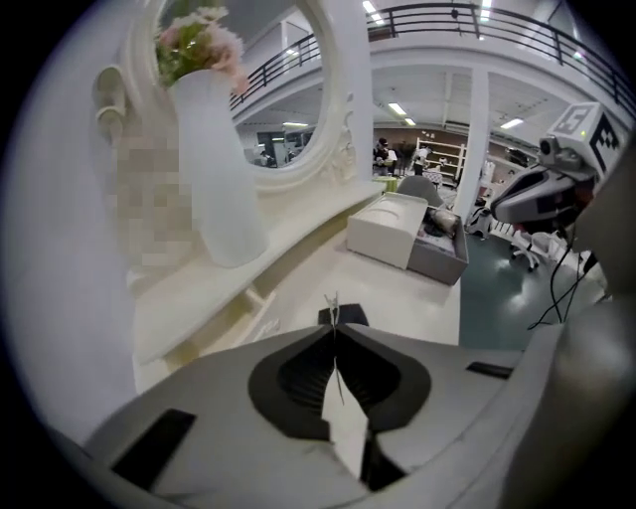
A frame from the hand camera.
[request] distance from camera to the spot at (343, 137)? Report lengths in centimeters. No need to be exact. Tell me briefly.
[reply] From the viewpoint of this photo, the spot at (343, 137) is 42 centimeters away.
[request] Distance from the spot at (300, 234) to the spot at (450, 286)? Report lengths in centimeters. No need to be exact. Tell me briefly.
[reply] Between the spot at (450, 286) and the spot at (300, 234), the distance is 30 centimeters.
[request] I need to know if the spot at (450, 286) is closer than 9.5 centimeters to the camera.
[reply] nope
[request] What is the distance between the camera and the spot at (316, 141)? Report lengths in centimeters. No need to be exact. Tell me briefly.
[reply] The camera is separated from the spot at (316, 141) by 37 centimeters.
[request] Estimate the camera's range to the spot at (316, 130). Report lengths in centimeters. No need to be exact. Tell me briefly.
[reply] Looking through the camera, the spot at (316, 130) is about 37 centimeters away.
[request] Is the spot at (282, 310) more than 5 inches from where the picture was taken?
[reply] yep
